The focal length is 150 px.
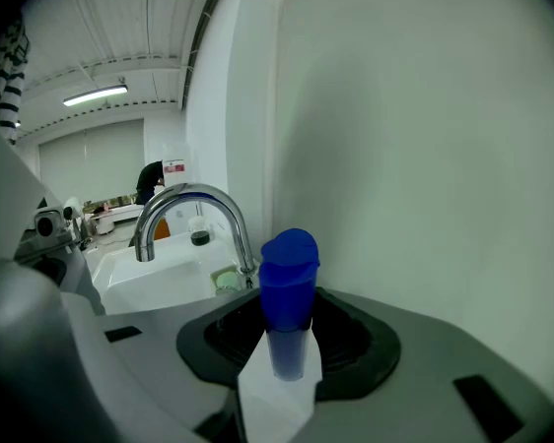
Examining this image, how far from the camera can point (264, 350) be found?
207 millimetres

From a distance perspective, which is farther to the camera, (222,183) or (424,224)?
(222,183)

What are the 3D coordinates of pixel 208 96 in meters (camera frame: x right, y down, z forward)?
(-0.332, -0.575, 0.540)

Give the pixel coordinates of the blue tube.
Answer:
(289, 281)

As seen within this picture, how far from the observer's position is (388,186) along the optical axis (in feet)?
0.696

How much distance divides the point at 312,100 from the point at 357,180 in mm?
229

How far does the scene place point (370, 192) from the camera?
0.798 feet

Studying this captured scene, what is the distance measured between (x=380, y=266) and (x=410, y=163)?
19.5cm

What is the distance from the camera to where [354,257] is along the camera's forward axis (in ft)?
0.972

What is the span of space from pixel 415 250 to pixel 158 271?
0.673 m

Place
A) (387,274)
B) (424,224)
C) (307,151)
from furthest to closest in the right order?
(307,151) > (387,274) > (424,224)

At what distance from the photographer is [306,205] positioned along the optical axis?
1.293 ft

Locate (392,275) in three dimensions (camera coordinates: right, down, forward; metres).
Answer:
(0.217, 0.105, 0.229)

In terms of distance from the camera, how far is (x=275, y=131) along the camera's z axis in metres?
0.436

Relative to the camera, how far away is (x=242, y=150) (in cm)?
42.1

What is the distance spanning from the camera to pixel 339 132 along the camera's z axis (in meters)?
0.264

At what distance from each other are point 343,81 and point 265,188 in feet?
1.246
